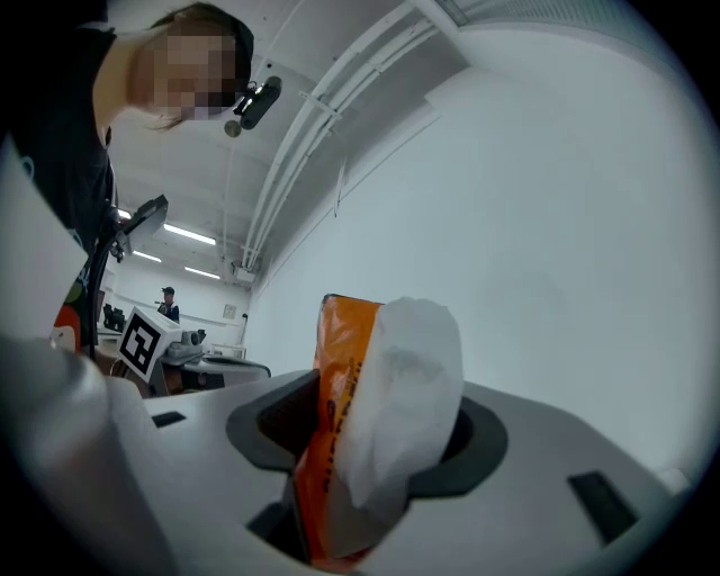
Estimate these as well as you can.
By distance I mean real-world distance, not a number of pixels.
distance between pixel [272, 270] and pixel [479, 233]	3.2 m.
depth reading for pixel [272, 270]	2.9 m.
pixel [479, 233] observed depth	0.4 m.
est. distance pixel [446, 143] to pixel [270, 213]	2.3 m.
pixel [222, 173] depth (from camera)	2.3 m.
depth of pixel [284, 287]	1.9 m.
